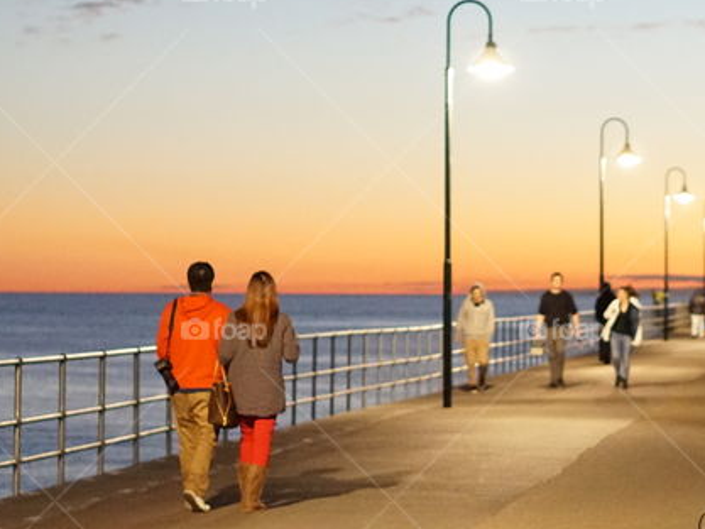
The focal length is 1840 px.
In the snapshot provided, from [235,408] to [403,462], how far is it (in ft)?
15.0

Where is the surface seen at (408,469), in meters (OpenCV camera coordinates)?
(0.54, 2.00, 18.03)

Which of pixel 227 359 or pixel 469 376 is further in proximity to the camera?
pixel 469 376

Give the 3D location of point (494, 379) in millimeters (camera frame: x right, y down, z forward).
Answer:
(2812, 2280, 36516)

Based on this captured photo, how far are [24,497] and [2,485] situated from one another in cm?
3915

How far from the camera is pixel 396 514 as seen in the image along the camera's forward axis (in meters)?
14.3

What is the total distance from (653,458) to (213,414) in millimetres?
6366

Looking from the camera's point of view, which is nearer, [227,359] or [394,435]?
[227,359]

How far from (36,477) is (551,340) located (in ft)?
95.7

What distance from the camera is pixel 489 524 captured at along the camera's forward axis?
1363 centimetres

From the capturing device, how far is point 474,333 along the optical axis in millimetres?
30649

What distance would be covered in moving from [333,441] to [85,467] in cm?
4052

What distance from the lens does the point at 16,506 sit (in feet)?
47.8

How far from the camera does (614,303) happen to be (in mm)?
30934

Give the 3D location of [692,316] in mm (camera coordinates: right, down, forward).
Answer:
(13903, 2120, 74762)

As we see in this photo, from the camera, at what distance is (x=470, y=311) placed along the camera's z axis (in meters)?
30.1

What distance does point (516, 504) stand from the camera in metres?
15.0

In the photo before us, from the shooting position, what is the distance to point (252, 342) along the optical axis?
14.3 meters

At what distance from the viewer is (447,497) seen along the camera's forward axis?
15504mm

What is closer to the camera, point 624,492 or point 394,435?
point 624,492

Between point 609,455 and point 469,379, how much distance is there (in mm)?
14029

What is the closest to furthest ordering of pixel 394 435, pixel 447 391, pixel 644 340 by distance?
pixel 394 435
pixel 447 391
pixel 644 340

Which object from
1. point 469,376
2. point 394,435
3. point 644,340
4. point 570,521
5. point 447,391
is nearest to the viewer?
point 570,521
